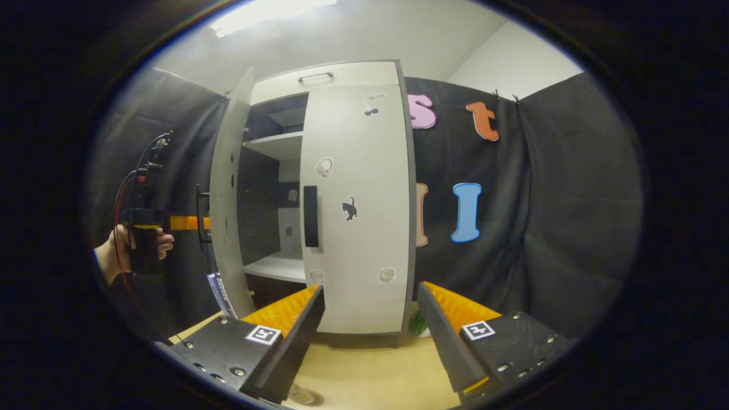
what is distance of the spot at (388, 267) to the camera
Answer in mm. No need to be exact.
=> 415 millimetres.
Can you tell how far the spot at (336, 114) is from the camera in mm? No need to be exact.
=> 430 millimetres.
So how far away from us is the cabinet located at (338, 76) in this picture in mm? No need to be exact.
=> 448 millimetres.
What is the distance between the camera and the spot at (421, 333) in mm? No need to be exact.
=> 502 millimetres.
Estimate, in the real 3D scene, the distance from the spot at (503, 284) to the cabinet located at (338, 76). Answer in mm. No need to be exact.
=> 1390 millimetres.
Can you see whether the spot at (339, 137) or the spot at (503, 284) is farther from the camera?
=> The spot at (503, 284).
